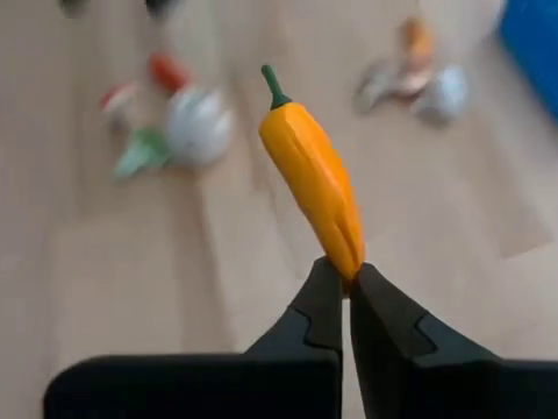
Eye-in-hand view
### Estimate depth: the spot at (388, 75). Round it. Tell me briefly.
Estimated at 31 centimeters.

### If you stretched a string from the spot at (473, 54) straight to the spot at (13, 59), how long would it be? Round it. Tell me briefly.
About 38 centimeters, straight-line.

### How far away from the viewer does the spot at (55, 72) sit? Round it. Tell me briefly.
About 30 centimeters.

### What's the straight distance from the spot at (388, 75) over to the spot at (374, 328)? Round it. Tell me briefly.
About 28 centimeters.

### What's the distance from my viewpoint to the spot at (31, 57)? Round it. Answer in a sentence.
It's roughly 31 centimeters from the lens.

